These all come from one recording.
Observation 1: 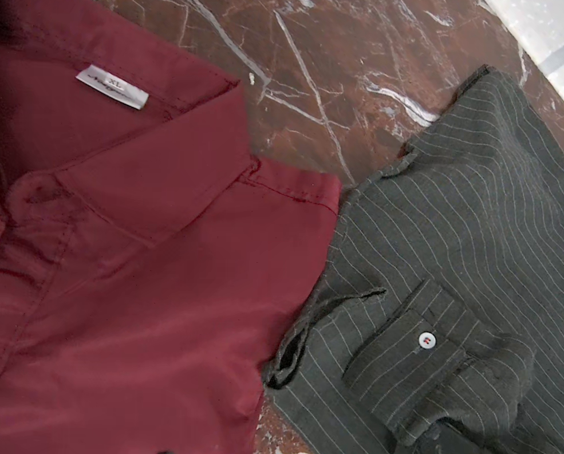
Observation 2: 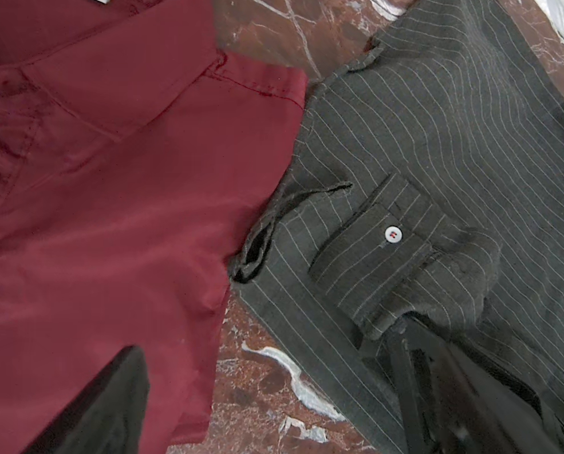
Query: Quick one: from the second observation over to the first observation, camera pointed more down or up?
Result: up
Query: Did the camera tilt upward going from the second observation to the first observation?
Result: yes
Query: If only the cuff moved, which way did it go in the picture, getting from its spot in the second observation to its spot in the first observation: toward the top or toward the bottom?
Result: toward the bottom
